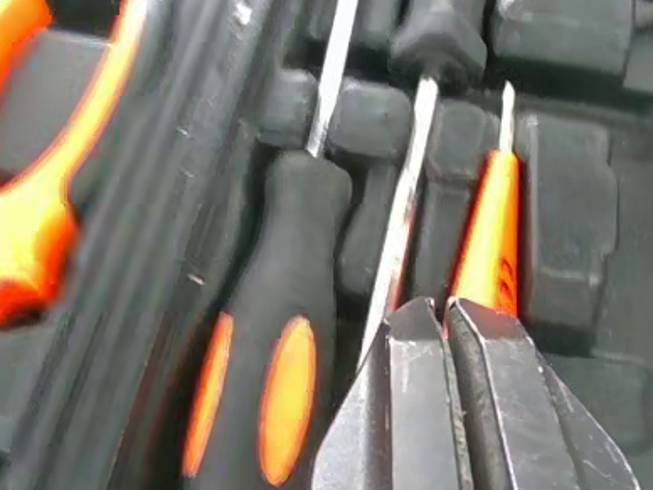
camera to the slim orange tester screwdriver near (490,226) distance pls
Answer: 13.9 cm
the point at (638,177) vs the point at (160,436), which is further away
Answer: The point at (638,177)
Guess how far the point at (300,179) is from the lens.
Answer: 14.6 cm
